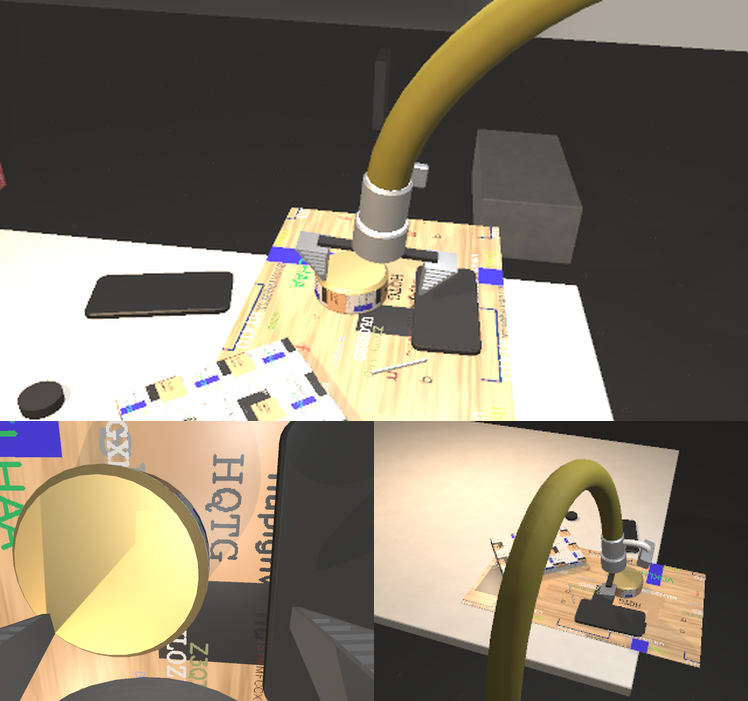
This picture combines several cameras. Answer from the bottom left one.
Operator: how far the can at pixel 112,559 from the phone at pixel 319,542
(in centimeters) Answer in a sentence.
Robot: The real-world distance between the can at pixel 112,559 and the phone at pixel 319,542 is approximately 9.3 centimeters.
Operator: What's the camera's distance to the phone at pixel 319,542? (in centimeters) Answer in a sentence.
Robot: The phone at pixel 319,542 appears at a camera distance of 12.0 centimeters.
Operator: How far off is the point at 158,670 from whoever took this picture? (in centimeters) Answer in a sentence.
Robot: In camera coordinates, the point at 158,670 has a depth of 15.7 centimeters.
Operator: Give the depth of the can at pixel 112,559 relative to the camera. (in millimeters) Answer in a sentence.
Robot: The can at pixel 112,559 is at a depth of 103 millimeters.
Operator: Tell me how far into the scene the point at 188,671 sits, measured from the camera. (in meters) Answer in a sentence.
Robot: In this image, the depth of the point at 188,671 is roughly 0.155 meters.
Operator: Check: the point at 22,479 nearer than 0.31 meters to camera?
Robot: yep
